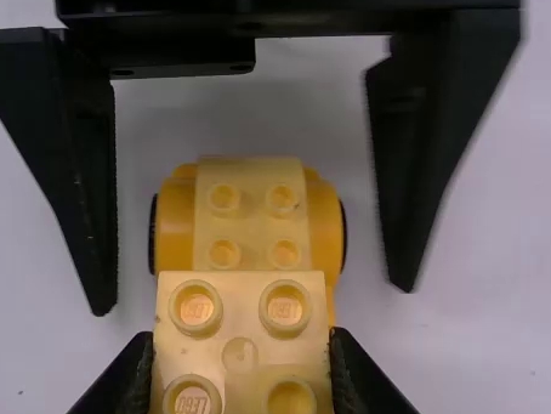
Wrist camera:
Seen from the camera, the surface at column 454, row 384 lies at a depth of 6 inches.
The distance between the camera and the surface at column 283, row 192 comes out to 5 inches.
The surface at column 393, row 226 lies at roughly 6 inches from the camera.
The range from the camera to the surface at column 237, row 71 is 6 inches.
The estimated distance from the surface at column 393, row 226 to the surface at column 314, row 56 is 4 inches.
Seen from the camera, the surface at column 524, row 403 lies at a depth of 6 inches.
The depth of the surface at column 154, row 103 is 7 inches.
